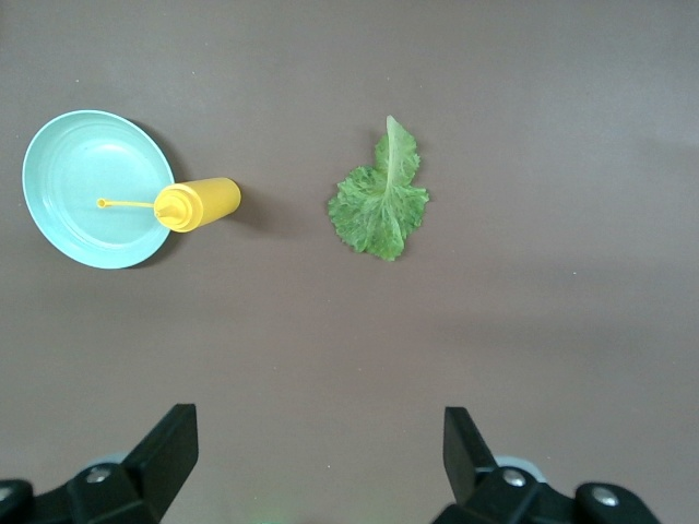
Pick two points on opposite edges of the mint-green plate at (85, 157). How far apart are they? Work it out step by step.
True span ≈ 19.9 cm
Edges: (90, 266), (103, 111)
Apparent span = √((103 - 90)² + (266 - 111)²) = 156 px
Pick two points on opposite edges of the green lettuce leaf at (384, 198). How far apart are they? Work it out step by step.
True span ≈ 13.9 cm
Edges: (350, 245), (416, 155)
Apparent span = √((416 - 350)² + (245 - 155)²) = 112 px
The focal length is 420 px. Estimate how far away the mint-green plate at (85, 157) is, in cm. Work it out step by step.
Distance from the camera = focal length · true span / apparent span = 420 · 19.9 / 156 = 53.6 cm
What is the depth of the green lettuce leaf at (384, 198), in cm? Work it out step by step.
Distance from the camera = focal length · true span / apparent span = 420 · 13.9 / 112 = 52.1 cm
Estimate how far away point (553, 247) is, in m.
0.544
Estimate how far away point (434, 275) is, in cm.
56.2
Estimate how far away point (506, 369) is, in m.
0.589
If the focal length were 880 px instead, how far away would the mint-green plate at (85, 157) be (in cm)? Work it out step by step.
Distance from the camera = focal length · true span / apparent span = 880 · 19.9 / 156 = 112.3 cm
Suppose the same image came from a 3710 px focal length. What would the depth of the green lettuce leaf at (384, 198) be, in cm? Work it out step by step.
Distance from the camera = focal length · true span / apparent span = 3710 · 13.9 / 112 = 460.4 cm
